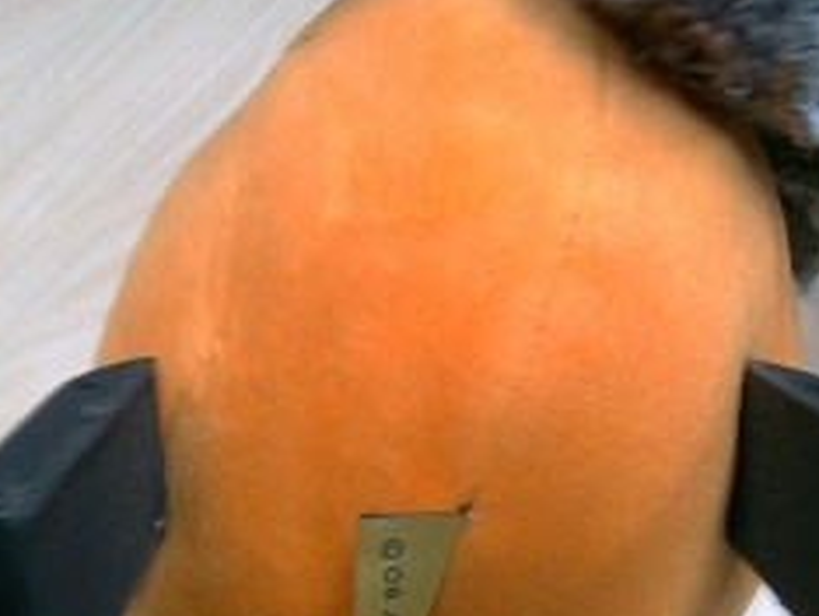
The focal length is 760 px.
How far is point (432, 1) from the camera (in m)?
0.09
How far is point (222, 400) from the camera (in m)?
0.08
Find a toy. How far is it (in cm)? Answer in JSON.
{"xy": [456, 320], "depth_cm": 7.6}
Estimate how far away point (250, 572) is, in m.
0.08
